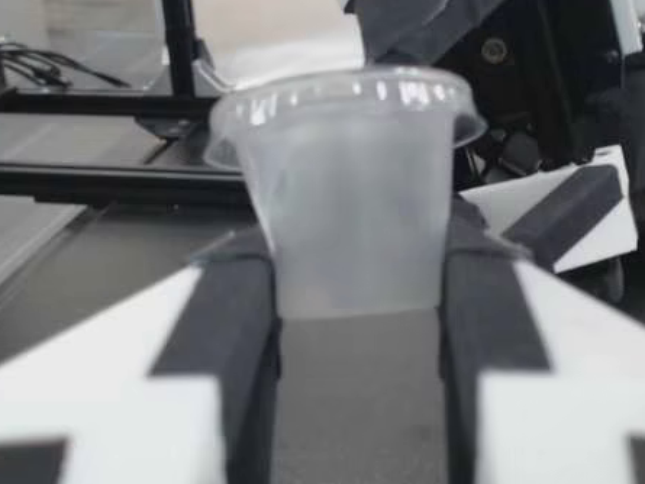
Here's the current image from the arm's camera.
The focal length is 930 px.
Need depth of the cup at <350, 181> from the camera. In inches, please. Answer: 4.1
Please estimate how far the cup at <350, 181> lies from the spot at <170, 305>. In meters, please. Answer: 0.026
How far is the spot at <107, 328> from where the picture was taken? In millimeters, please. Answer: 83
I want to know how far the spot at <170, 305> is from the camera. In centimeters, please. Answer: 8.8
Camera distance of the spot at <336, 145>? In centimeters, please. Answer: 10.3
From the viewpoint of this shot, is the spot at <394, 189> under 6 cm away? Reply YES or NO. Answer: NO
